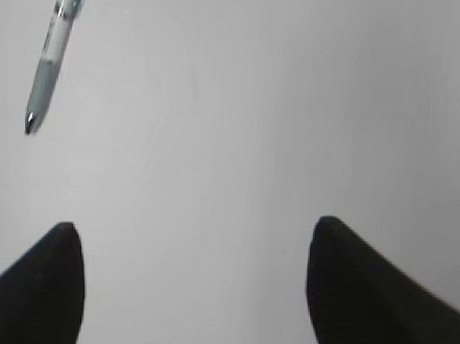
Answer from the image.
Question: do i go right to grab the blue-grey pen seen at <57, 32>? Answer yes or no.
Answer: no

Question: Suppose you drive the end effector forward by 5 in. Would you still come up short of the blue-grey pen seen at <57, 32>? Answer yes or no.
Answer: yes

